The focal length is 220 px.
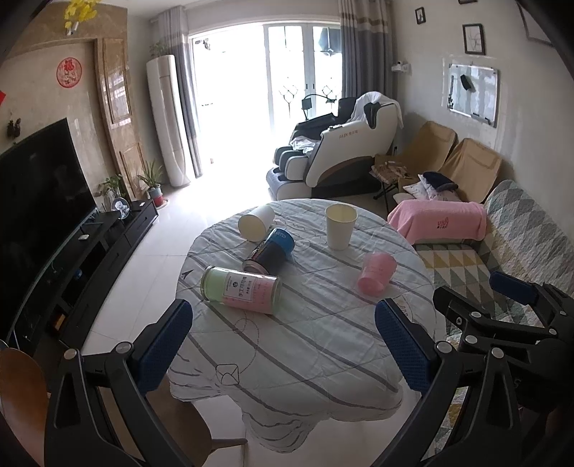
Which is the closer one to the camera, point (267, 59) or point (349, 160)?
point (349, 160)

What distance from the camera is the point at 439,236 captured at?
921 mm

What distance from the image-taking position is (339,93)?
2369mm

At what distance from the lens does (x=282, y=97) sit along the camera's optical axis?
2.508 m

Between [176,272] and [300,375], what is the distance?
139.2 cm

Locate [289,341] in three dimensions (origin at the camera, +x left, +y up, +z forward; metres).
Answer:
(-0.012, -0.169, 0.330)

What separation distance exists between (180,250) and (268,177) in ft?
3.875

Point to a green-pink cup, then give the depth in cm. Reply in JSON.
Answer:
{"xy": [242, 289], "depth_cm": 35.0}

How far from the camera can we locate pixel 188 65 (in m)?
1.974

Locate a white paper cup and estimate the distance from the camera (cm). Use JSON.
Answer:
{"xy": [340, 226], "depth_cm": 45.2}

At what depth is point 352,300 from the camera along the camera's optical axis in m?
0.384

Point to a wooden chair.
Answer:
(22, 395)

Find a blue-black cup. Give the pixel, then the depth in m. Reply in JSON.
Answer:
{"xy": [269, 252], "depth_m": 0.419}

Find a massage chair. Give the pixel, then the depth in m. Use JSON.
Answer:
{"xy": [341, 151], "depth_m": 1.770}

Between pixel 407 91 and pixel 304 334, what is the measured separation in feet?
9.132

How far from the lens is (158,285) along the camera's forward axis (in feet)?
4.399

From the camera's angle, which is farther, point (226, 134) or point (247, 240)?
point (226, 134)

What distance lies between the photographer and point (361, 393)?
256 mm

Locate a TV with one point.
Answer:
[40,194]

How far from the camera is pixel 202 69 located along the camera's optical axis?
2.249 m

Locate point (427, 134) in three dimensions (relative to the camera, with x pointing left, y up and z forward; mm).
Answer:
(-1367, 954, 1579)

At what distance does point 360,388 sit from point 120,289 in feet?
5.496
